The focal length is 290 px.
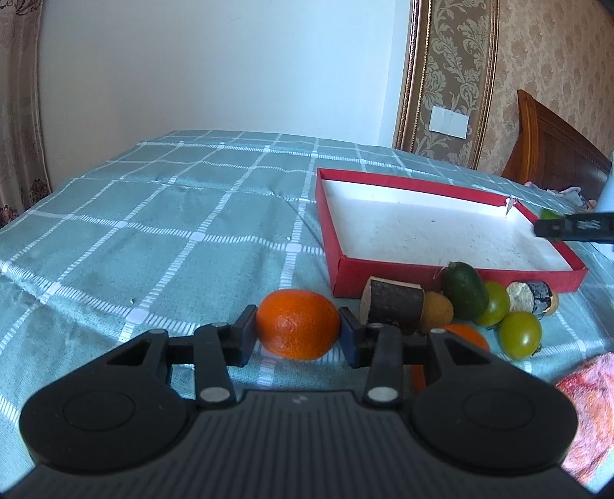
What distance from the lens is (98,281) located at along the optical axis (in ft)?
0.580

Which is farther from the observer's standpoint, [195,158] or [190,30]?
[190,30]

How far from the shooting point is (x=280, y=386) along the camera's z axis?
133 mm

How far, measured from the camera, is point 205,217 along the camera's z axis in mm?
277

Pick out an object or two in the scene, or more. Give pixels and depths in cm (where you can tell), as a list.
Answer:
- wooden headboard [557, 146]
- red tray [409, 234]: 28.3 cm
- dark green avocado [464, 296]: 16.0 cm
- pink cloth [587, 407]

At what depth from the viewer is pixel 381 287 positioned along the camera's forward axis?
159 millimetres

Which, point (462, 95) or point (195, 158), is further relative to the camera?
point (462, 95)

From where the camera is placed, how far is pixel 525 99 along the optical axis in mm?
816

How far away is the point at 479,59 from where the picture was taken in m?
0.713

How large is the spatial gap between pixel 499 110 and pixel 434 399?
1.292m

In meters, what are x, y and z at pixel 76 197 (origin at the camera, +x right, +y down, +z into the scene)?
(-0.295, -0.059, 0.291)

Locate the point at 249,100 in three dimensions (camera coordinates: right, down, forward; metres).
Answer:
(-0.152, -0.431, 0.785)

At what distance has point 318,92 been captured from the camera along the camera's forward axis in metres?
0.804

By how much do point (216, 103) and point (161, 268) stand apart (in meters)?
0.733

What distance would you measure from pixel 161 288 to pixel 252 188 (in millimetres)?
196

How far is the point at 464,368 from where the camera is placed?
0.065 m

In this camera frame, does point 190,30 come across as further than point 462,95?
No

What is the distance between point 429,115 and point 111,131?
1044 mm
